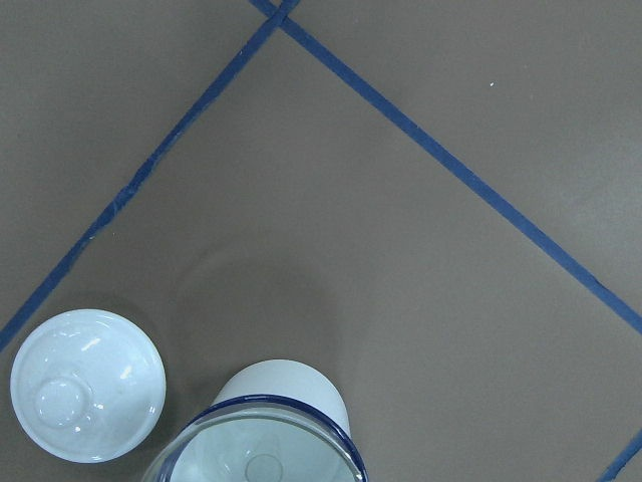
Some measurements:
### Quick check: width of the white domed lid located at [87, 374]?
10.3 centimeters

